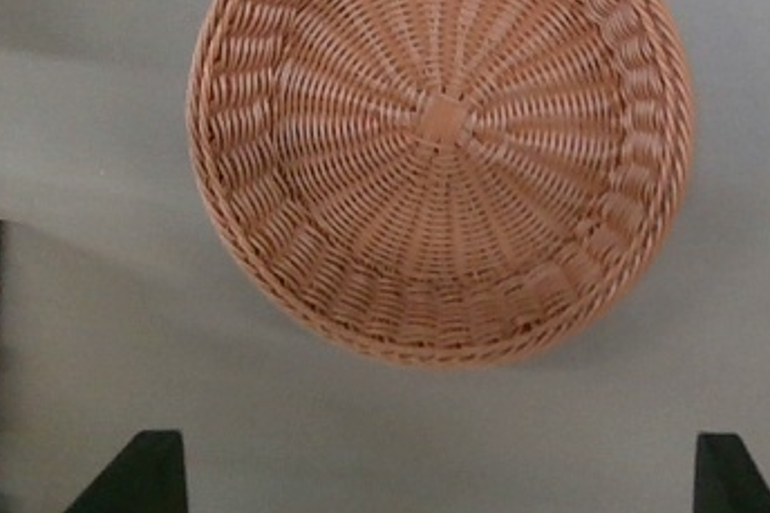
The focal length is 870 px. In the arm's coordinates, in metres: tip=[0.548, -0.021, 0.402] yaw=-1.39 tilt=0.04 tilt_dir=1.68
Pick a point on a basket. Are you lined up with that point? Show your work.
Basket: pixel (444, 101)
Spot straight below the gripper: (516, 152)
Error right in the picture: about -0.044 m
Error up in the picture: about 0.031 m
Picture right, in the arm's axes = (cos(yaw), sin(yaw)) = (cos(-1.39), sin(-1.39)) = (0.180, -0.984)
Picture up, in the arm's axes = (-sin(yaw), cos(yaw)) = (0.984, 0.180)
Move = error right * picture right + error up * picture up = -0.044 * (0.180, -0.984) + 0.031 * (0.984, 0.180) = (0.023, 0.049) m
Target = tip + move = (0.548, -0.021) + (0.023, 0.049) = (0.571, 0.028) m
Distance to move = sqrt(0.023^2 + 0.049^2) = 0.054 m
Lined up (within 0.02 m)? 0.054 >= 0.02, so no
